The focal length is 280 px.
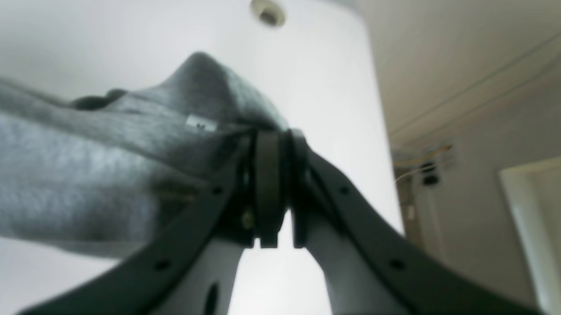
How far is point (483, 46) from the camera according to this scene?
2.667ft

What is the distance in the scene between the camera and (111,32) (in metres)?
0.346

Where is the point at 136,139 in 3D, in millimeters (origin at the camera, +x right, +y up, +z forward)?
(-65, 8, 127)

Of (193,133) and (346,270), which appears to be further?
(193,133)

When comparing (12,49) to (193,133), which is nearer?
(193,133)

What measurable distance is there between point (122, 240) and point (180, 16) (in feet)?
1.195

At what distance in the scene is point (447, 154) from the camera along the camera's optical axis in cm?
140.9

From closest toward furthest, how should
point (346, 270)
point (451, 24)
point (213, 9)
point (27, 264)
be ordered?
point (346, 270) → point (27, 264) → point (213, 9) → point (451, 24)

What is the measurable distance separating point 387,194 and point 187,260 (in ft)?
1.426

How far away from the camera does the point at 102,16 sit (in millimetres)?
348

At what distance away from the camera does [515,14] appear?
2.333 ft

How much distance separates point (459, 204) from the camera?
137.2 cm

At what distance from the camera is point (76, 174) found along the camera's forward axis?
122 millimetres

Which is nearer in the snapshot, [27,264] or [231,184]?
[231,184]

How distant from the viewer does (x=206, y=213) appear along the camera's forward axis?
0.246ft

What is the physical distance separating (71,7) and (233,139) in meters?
0.351

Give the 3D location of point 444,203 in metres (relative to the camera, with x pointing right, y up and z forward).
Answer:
(0.837, -0.233, 1.428)

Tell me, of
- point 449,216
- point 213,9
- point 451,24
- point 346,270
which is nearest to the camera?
point 346,270

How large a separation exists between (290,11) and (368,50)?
17.1 centimetres

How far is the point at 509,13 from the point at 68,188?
38.14 inches

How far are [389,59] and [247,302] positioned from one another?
785 millimetres

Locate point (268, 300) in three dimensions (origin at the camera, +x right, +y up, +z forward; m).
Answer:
(-0.014, -0.164, 0.319)

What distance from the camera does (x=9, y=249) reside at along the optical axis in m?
0.243
